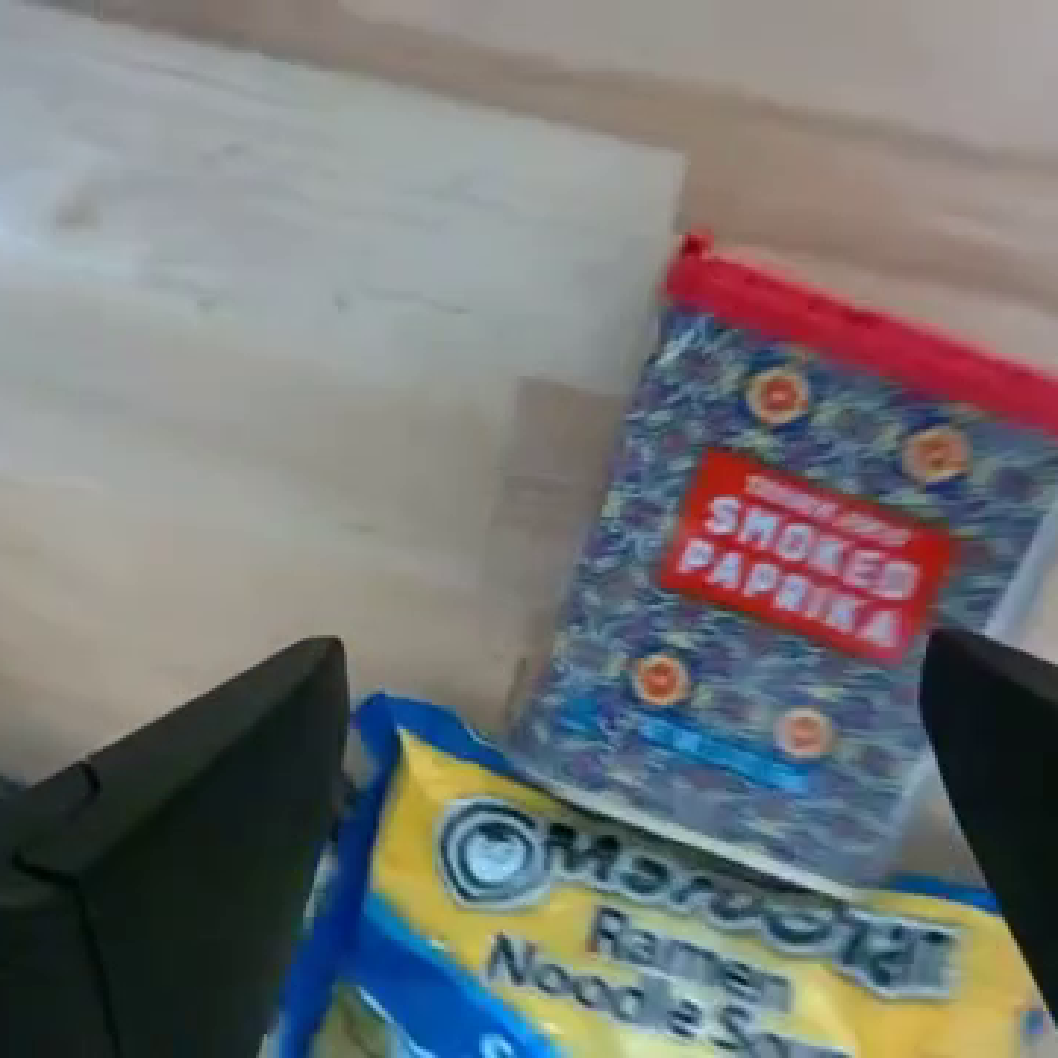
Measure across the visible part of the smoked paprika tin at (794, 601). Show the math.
Real size ≈ 7.9 cm
Opposite edges: (700, 843), (904, 323)
Apparent size = √((904 − 700)² + (843 − 323)²) = 559 px
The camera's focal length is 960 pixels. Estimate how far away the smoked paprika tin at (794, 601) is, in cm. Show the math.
Depth = focal length × real size ÷ apparent size = 960 × 7.9 ÷ 559 = 13.6 cm
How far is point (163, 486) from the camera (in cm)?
18.8
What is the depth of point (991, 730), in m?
0.10
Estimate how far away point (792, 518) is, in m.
0.13
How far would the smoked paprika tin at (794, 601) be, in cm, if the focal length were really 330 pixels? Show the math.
Depth = focal length × real size ÷ apparent size = 330 × 7.9 ÷ 559 = 4.7 cm
